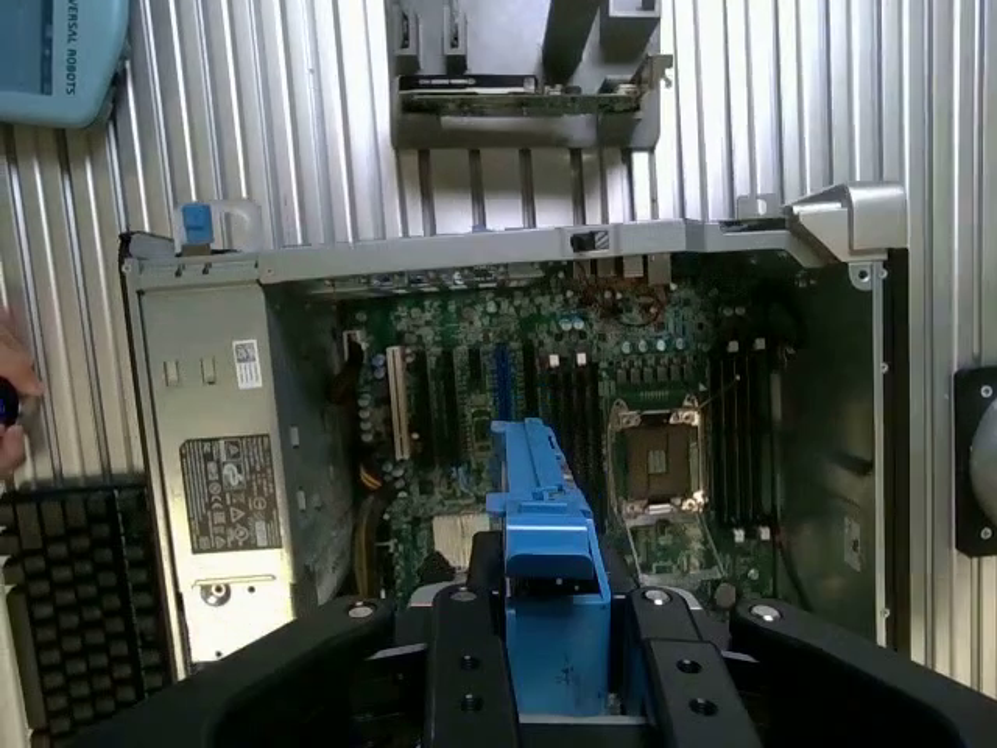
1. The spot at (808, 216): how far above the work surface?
16.7 centimeters.
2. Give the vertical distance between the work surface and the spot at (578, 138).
0.0 centimeters.
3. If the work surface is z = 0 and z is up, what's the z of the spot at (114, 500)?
2.4 centimeters.
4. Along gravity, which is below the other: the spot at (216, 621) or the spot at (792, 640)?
The spot at (216, 621).
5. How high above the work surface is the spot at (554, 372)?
2.3 centimeters.
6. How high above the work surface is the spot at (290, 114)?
0.0 centimeters.
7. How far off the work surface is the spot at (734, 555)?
1.9 centimeters.
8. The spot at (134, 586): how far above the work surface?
3.0 centimeters.
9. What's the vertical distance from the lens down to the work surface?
49.5 centimeters.
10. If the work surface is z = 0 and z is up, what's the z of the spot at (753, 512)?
2.5 centimeters.
